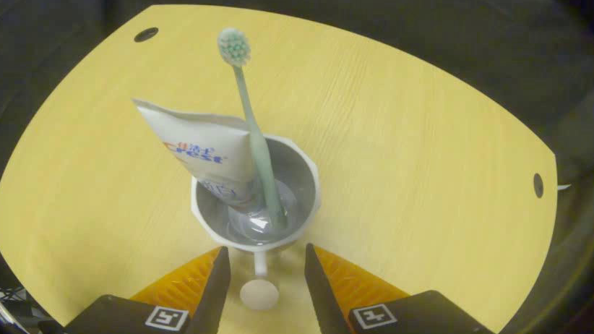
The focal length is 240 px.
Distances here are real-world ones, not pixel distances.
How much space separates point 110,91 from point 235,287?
1.227ft

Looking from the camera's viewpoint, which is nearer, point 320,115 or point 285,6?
point 320,115

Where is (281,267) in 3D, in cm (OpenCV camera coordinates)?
(-1.3, 11.3, 20.9)

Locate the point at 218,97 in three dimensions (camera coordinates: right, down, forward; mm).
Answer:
(-99, -101, 276)

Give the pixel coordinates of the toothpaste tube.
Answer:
[207,150]

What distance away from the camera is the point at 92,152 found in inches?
9.06

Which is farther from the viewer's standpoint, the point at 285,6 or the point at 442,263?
the point at 285,6

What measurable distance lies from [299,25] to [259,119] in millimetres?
247

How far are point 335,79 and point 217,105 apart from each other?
6.49 inches

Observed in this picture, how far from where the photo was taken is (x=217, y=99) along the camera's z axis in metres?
0.27

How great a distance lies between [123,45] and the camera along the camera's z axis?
1.029ft

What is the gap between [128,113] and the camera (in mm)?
256

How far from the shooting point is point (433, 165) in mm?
262

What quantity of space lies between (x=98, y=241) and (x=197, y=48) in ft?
1.19

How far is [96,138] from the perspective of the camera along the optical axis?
238mm

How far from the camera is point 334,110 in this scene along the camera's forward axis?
28.0 cm

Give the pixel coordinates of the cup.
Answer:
(308,178)

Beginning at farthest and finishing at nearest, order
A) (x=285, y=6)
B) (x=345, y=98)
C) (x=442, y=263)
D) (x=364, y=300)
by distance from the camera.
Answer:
1. (x=285, y=6)
2. (x=345, y=98)
3. (x=442, y=263)
4. (x=364, y=300)

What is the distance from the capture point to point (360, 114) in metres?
0.28
